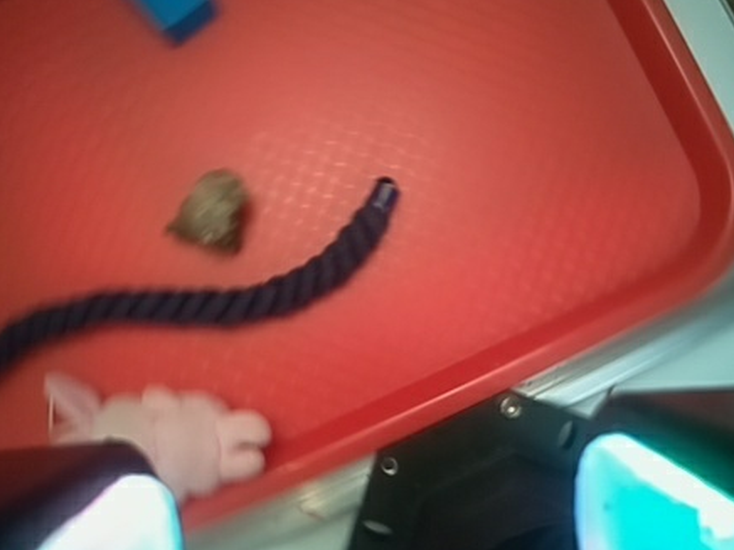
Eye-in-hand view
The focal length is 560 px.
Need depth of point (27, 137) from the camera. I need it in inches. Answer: 11.0 inches.
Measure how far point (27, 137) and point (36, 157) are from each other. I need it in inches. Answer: 0.5 inches.
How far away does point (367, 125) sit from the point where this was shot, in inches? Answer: 10.7 inches.
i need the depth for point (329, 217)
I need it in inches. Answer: 10.6 inches.
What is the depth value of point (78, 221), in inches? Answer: 10.8 inches.
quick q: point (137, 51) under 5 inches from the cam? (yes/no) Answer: No.
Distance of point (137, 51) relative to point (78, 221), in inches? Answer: 3.6 inches.
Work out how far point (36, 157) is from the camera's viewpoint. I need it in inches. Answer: 10.9 inches.
